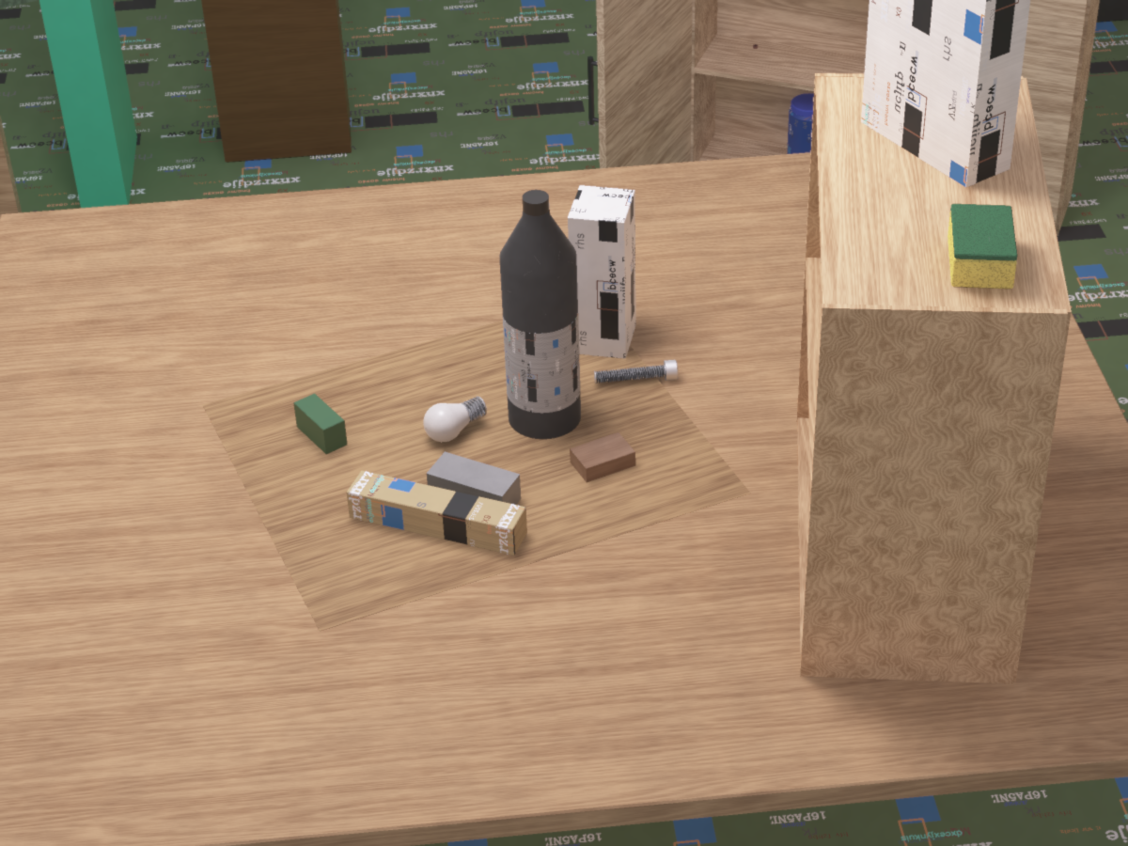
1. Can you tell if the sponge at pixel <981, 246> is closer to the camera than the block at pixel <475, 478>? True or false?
true
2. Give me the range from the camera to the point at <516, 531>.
approx. 7.6 ft
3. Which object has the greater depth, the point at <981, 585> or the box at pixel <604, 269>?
the box at pixel <604, 269>
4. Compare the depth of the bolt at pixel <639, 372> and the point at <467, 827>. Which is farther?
the bolt at pixel <639, 372>
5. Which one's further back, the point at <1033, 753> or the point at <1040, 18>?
the point at <1040, 18>
